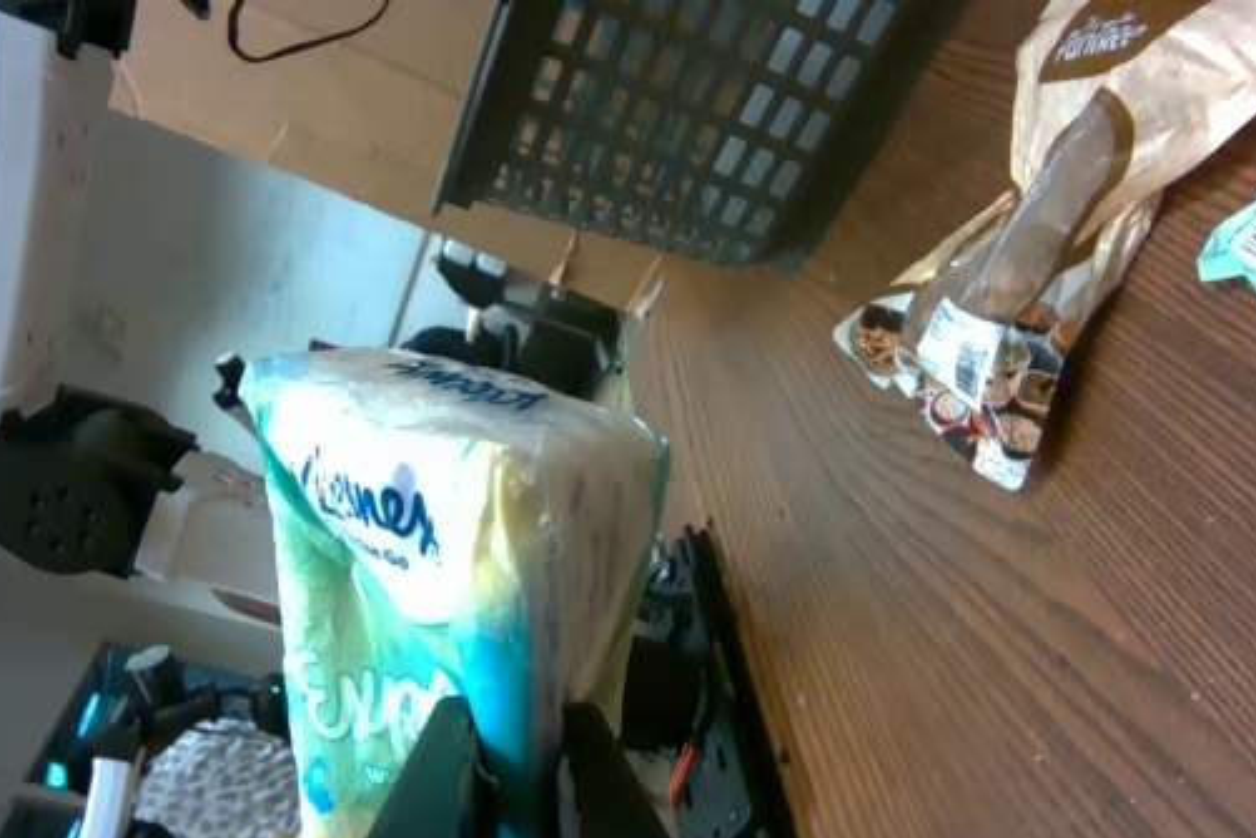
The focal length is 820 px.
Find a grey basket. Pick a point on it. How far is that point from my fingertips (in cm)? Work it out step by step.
Where the fingertips would meet: pixel (540, 746), depth ≈ 9.5 cm
Grey basket: pixel (658, 111), depth ≈ 55.8 cm
Forward = object depth - fingertip depth = 55.8 - 9.5 = 46.3 cm
Right of the fingertips ≈ 8.0 cm
Down from the fingertips ≈ -26.6 cm
Distance = sqrt(forward^2 + right^2 + down^2) = sqrt(46.3^2 + 8.0^2 + (-26.6)^2) = 54.0 cm
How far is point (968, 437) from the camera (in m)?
0.363
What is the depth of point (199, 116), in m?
0.838
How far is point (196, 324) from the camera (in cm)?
378.5
